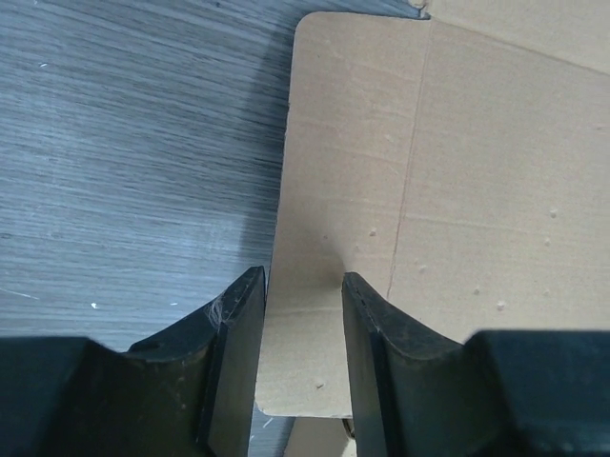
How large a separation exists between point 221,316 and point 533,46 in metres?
0.180

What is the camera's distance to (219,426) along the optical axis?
7.5 cm

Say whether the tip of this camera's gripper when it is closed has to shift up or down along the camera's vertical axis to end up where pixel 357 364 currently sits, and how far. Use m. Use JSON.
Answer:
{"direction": "down", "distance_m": 0.020}

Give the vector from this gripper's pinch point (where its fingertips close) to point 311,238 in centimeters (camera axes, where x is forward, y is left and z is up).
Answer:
(0.8, -0.5, 1.4)

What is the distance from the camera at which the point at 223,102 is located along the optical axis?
151 mm

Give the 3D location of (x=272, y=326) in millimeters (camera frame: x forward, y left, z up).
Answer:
(156, 14, -40)

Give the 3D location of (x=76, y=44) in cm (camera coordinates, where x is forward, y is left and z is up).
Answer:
(13.1, 8.1, 6.6)

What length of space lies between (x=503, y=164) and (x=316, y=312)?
116 mm

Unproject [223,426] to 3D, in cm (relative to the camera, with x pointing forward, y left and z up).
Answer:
(7.8, 1.7, -4.1)

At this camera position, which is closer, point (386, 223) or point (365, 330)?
point (365, 330)

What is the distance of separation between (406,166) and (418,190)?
0.044 ft

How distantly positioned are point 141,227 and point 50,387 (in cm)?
14.5

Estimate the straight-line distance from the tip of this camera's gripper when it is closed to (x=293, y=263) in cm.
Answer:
0.8

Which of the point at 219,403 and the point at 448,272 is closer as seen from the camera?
the point at 219,403

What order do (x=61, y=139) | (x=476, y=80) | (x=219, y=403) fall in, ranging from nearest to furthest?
(x=219, y=403)
(x=61, y=139)
(x=476, y=80)

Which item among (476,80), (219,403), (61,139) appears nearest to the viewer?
(219,403)

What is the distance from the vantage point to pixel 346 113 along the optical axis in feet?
0.504

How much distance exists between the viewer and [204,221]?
0.173m

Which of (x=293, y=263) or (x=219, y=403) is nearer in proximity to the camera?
(x=219, y=403)

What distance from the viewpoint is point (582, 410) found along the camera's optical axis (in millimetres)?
31

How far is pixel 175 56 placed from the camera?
0.140 meters

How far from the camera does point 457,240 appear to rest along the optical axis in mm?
183

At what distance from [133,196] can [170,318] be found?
0.069 meters

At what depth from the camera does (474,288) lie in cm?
19.2

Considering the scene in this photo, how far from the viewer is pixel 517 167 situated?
184 mm

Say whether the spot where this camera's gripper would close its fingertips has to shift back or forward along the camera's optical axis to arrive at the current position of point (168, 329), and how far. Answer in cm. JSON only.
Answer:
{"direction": "back", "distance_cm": 6.3}

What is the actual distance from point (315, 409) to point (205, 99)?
0.467ft
